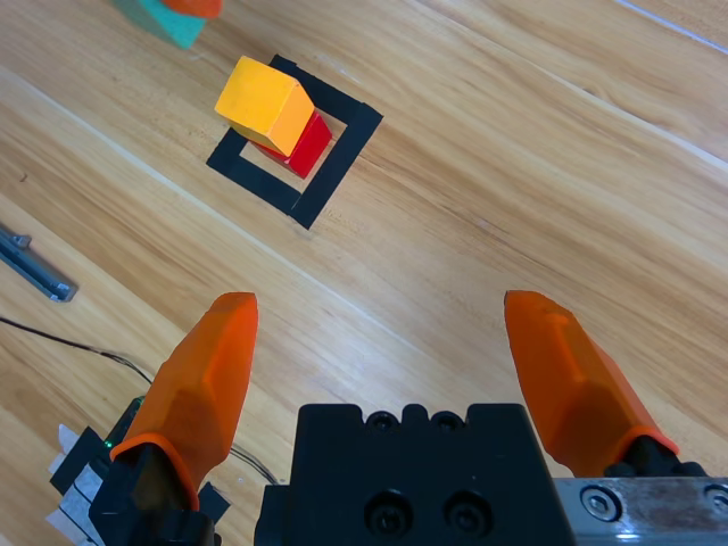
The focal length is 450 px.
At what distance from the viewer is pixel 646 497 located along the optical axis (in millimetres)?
74

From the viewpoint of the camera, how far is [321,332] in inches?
13.02

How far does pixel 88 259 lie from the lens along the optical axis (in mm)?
364

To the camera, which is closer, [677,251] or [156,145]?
[677,251]

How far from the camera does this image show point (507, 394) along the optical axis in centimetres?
30.8

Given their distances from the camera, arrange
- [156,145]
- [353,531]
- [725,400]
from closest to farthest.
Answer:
1. [353,531]
2. [725,400]
3. [156,145]

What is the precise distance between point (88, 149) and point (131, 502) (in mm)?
384

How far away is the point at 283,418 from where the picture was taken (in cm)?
33.1

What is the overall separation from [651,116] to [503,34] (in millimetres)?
119

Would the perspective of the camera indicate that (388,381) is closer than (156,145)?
Yes

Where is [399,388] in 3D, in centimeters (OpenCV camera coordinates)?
(2.6, 7.6, 31.9)

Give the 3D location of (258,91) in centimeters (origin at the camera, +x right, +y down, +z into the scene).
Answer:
(-6.2, -11.4, 26.4)

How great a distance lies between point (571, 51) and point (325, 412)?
33.7cm

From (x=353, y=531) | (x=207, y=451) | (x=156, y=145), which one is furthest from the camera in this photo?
(x=156, y=145)

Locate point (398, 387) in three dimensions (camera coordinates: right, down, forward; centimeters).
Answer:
(2.5, 7.5, 32.0)

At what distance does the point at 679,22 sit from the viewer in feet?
0.999

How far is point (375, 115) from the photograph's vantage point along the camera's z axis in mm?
335

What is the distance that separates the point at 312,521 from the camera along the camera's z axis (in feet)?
0.212

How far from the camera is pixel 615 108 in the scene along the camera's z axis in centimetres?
30.8

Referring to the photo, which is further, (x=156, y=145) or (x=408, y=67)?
(x=156, y=145)

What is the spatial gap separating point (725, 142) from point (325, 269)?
285 millimetres

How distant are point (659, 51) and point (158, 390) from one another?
37.3 cm

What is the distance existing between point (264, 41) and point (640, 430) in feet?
1.214
